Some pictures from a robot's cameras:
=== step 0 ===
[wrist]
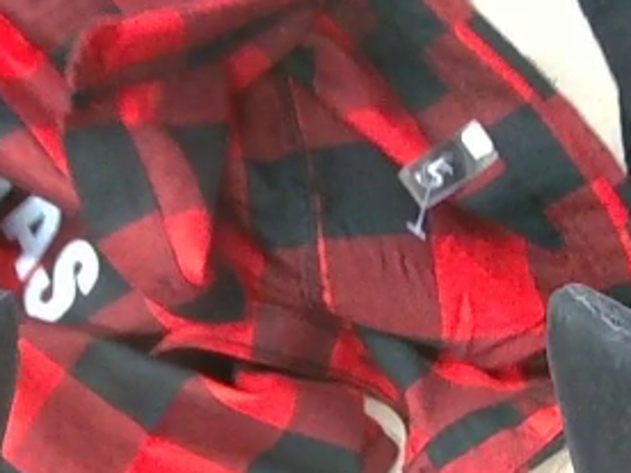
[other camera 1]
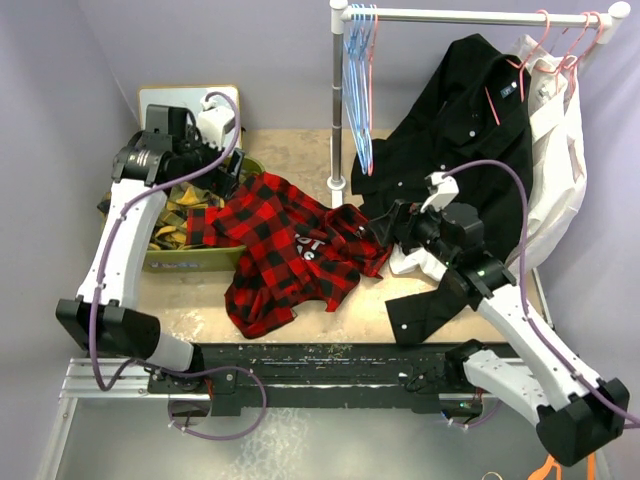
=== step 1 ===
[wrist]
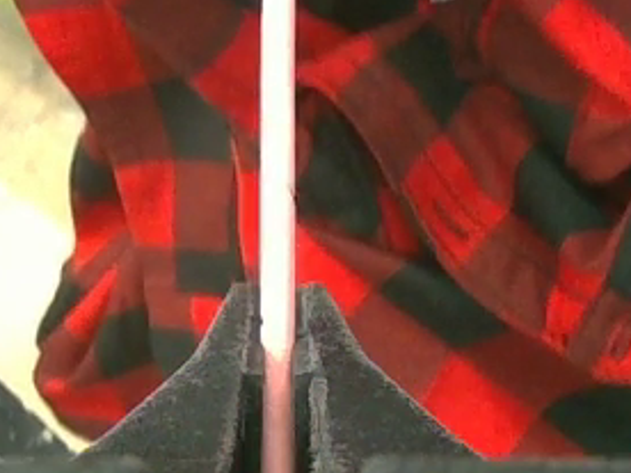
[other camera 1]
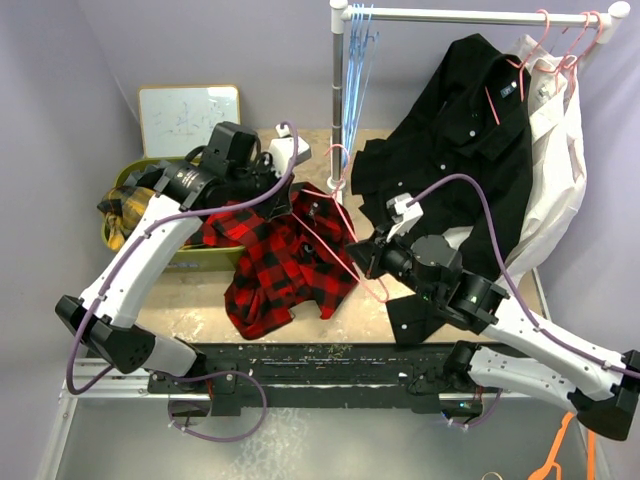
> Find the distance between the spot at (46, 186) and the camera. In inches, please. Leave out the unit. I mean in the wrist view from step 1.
21.6
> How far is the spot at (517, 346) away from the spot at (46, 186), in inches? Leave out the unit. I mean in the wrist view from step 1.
13.2
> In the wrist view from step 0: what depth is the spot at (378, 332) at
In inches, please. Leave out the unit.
13.3
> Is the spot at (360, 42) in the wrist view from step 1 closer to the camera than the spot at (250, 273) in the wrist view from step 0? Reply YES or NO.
YES
